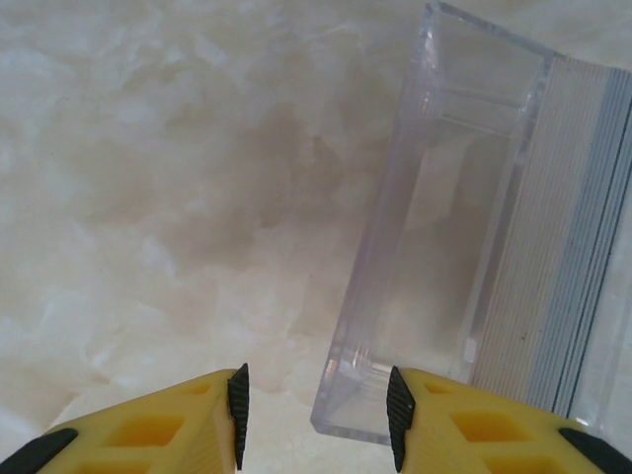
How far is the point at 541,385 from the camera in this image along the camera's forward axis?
0.494ft

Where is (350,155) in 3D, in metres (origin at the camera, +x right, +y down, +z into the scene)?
(0.013, -0.033, 0.151)

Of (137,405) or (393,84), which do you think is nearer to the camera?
(137,405)

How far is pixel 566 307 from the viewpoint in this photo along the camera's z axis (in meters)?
0.152

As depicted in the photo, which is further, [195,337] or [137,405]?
[195,337]

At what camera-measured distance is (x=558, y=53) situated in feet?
0.504

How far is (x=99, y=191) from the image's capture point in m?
0.149

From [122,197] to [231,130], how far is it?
0.162ft

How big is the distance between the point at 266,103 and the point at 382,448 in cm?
14.1

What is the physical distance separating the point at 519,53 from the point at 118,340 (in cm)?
19.3

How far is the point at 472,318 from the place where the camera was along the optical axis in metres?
0.151

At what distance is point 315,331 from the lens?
15.0 cm

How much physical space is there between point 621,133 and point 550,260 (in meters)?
0.059

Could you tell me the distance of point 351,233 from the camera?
151mm

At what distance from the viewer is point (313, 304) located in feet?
0.492

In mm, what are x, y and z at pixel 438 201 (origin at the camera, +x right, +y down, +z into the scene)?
(48, -15, 151)

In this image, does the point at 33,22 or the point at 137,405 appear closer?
the point at 137,405
